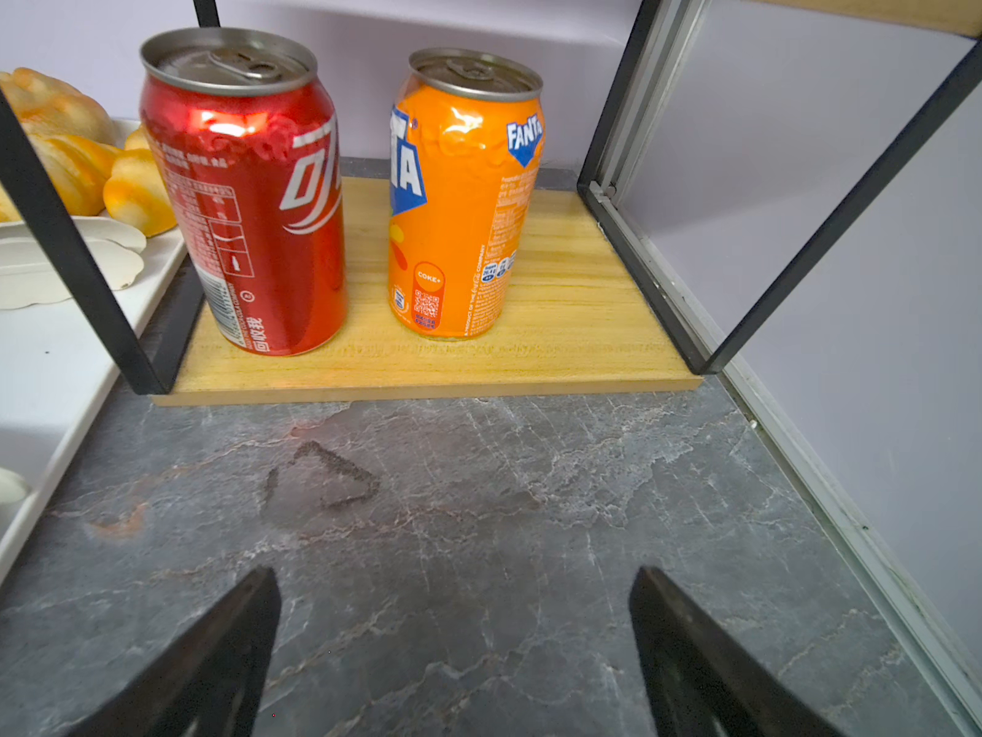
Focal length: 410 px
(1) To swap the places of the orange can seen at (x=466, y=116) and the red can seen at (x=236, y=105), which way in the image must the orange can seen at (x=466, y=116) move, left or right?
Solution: left
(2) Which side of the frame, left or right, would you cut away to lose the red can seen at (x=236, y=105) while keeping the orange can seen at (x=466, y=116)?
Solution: left
